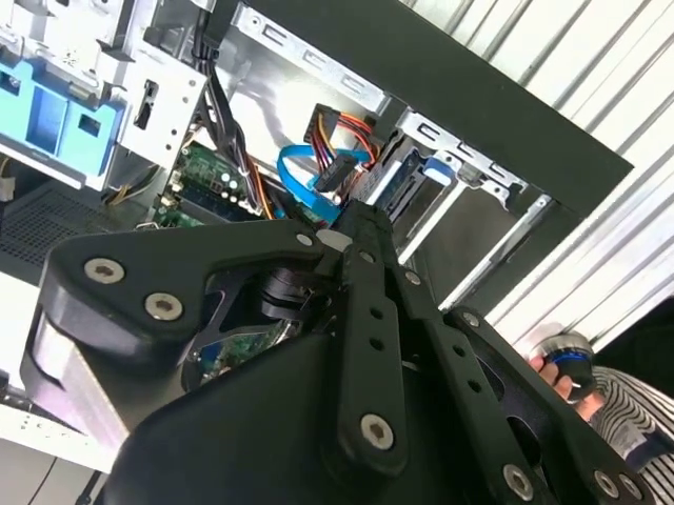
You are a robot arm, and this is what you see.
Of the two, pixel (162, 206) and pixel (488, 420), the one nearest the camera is pixel (488, 420).
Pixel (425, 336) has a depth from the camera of 10 centimetres.
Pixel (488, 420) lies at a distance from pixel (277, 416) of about 4 centimetres.
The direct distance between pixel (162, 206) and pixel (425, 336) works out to 38 centimetres.
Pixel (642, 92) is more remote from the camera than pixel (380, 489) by 30 centimetres.
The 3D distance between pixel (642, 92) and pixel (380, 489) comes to 44 centimetres.
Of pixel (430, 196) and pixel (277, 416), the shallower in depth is pixel (277, 416).
